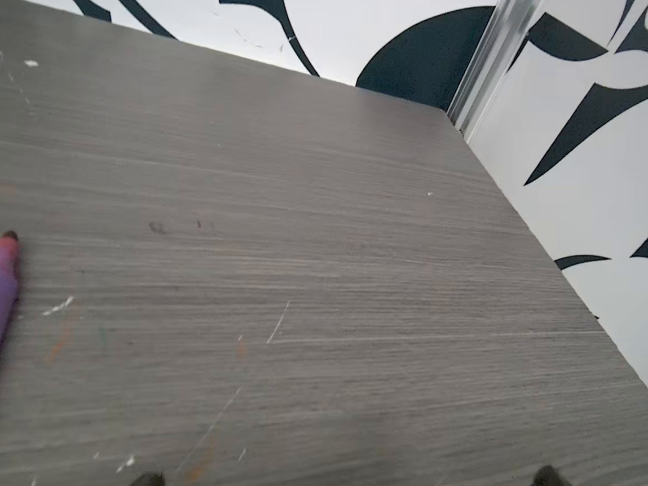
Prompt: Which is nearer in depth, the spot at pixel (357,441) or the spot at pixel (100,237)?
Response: The spot at pixel (357,441).

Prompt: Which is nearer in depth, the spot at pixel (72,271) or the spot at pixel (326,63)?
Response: The spot at pixel (72,271).

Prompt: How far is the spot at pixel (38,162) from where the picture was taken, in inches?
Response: 9.0 inches.

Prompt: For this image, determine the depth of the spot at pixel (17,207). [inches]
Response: 7.9 inches.

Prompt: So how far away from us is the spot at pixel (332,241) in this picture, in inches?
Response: 9.8 inches.

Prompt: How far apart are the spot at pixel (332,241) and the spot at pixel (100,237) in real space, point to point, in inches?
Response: 5.0 inches.

